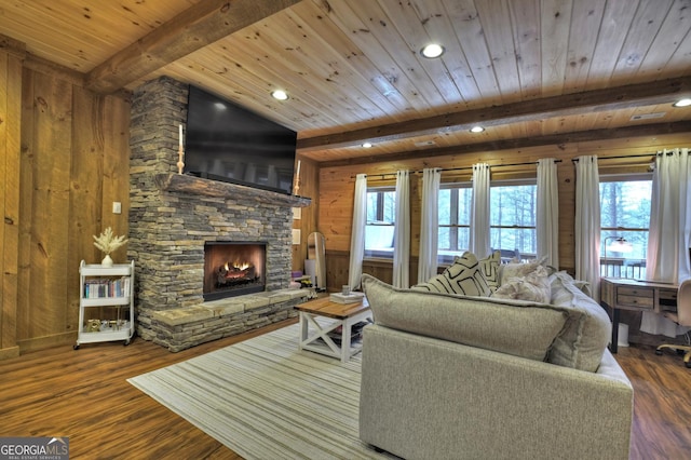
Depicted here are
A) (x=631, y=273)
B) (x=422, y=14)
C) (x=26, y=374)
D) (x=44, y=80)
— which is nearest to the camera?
(x=422, y=14)

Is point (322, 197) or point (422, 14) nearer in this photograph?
point (422, 14)

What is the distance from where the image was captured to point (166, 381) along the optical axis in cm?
232

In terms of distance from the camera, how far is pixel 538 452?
1217 millimetres

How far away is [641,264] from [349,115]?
419cm

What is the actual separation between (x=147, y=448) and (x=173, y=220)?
6.85ft

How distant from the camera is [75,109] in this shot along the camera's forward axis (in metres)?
3.04

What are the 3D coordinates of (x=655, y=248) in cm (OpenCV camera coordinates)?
(375, 23, 371)

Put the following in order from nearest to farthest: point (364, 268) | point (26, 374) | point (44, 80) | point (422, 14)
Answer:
point (422, 14), point (26, 374), point (44, 80), point (364, 268)

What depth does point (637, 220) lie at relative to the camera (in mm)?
3965

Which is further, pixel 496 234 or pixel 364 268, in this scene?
pixel 364 268

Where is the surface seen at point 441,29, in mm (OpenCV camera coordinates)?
(665, -1395, 2135)

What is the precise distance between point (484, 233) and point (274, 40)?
380cm

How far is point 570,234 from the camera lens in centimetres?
425

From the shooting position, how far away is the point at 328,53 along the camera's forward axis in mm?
2471

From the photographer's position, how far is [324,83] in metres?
3.00

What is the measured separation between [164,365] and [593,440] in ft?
9.46

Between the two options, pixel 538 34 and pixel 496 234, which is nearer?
pixel 538 34

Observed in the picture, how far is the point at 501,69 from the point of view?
8.57 feet

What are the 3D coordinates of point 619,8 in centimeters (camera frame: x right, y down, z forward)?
(167, -135, 187)

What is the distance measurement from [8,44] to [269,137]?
7.63 ft

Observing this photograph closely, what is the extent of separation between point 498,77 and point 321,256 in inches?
164

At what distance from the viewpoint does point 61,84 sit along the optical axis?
2.94 meters
